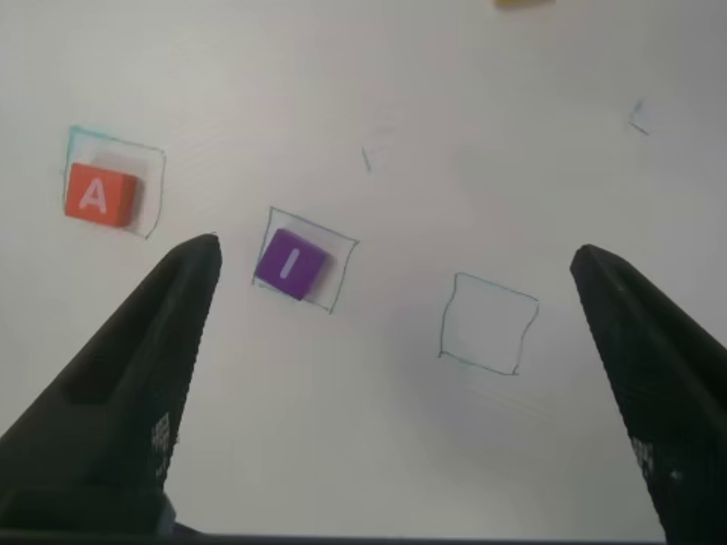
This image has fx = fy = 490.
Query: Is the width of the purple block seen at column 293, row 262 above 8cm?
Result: nope
